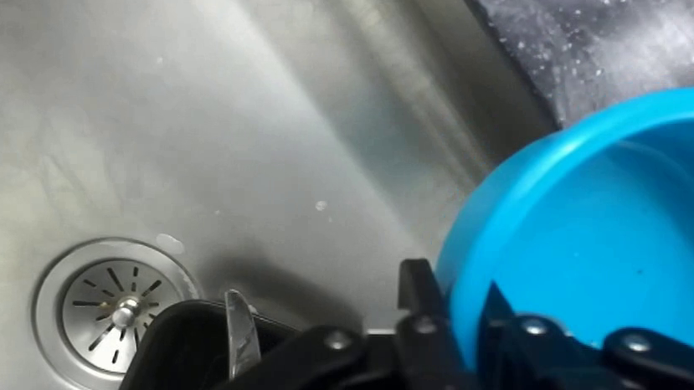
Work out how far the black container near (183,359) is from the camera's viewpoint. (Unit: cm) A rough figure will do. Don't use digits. Thirty-eight centimetres
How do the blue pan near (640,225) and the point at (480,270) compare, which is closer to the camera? The point at (480,270)
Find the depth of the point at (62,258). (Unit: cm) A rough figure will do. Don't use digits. Thirty-nine centimetres
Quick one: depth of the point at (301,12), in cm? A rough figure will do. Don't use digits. Thirty-seven centimetres
